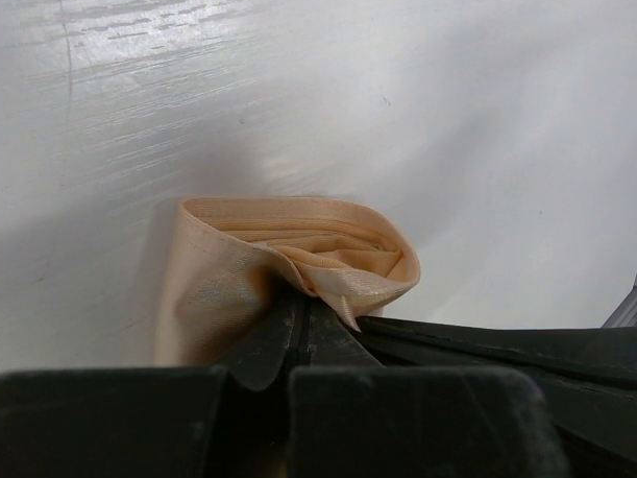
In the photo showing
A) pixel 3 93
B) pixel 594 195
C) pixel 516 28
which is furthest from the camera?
pixel 594 195

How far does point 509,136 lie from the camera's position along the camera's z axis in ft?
0.73

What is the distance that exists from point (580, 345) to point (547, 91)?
19.2cm

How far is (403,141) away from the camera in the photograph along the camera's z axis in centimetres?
17.0

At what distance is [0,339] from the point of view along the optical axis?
101mm

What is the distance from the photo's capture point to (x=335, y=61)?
138 millimetres

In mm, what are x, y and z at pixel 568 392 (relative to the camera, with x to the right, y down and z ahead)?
(53, 33, 84)

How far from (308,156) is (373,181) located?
0.04 metres

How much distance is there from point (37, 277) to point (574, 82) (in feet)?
0.96

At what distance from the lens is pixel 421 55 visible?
16.2 cm

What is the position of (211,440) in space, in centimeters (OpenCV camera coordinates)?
(-1.0, 1.8, 3.6)

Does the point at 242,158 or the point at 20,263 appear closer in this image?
the point at 20,263

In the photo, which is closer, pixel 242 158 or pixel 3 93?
pixel 3 93

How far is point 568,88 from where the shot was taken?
0.814 ft

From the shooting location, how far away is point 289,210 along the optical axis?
14.0 cm

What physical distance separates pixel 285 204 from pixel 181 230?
1.41 inches

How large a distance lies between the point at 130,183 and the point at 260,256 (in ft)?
0.13

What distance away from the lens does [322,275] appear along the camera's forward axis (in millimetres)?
122

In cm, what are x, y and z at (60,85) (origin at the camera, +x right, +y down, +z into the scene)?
(-5.9, -3.5, 9.4)

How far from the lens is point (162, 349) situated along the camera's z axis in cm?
12.8

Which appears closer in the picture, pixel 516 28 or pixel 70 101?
pixel 70 101

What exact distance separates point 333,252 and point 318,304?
32 millimetres

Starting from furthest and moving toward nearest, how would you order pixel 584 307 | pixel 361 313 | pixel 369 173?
pixel 584 307, pixel 369 173, pixel 361 313
